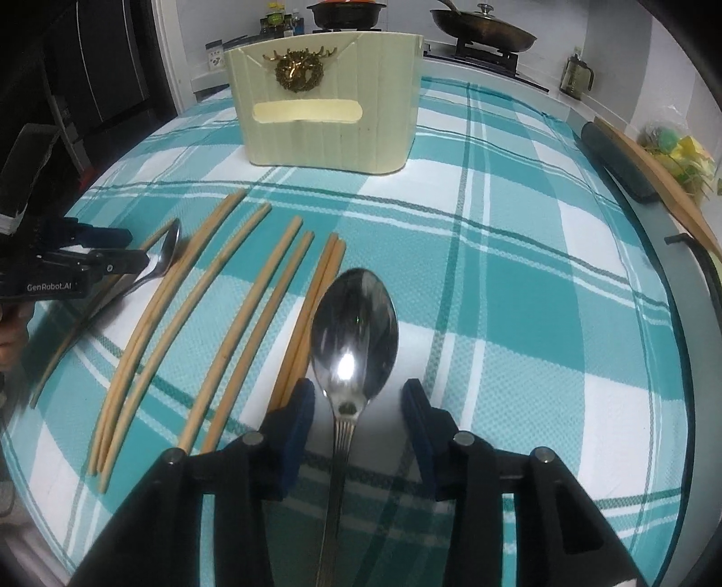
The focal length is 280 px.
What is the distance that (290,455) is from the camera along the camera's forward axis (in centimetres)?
7.3

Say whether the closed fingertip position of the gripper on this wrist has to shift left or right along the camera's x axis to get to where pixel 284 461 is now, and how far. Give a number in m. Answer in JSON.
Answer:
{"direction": "left", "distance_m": 0.022}

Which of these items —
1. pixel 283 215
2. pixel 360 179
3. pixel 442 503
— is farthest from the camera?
pixel 360 179

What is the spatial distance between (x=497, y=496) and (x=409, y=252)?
0.143 meters

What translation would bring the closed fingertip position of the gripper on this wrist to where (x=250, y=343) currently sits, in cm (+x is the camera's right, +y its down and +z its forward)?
(-5.6, -2.0, 0.6)

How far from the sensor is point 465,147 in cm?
24.7

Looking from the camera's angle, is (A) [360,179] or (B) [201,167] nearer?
(A) [360,179]

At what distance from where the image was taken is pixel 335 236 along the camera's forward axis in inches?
6.79

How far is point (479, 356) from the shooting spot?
131mm

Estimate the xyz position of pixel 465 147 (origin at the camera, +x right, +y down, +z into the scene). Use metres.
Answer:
(0.120, -0.180, 0.248)

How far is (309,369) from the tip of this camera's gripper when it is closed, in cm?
2.6

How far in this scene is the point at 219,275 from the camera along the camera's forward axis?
6.33 inches

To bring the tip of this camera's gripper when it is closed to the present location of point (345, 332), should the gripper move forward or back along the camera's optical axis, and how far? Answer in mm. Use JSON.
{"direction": "back", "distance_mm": 18}

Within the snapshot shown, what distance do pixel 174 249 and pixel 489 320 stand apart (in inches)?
8.03

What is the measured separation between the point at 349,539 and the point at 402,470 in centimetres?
4.0

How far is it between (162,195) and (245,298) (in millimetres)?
197

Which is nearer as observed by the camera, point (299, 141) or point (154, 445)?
point (154, 445)

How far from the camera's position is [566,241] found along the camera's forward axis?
175mm

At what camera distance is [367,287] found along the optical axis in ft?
0.395

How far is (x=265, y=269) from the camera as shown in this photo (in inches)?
6.27

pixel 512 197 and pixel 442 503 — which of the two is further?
pixel 512 197

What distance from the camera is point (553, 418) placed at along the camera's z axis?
0.361 feet

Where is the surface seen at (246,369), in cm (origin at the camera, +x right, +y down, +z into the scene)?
(-5.5, 2.9, 12.9)

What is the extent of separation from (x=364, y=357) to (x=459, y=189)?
0.567 feet

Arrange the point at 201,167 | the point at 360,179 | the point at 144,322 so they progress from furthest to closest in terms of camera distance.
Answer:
the point at 201,167 → the point at 360,179 → the point at 144,322

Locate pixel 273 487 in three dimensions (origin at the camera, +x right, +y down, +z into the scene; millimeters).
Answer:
(-23, 48, 62)

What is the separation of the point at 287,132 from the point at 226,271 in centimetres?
13.3
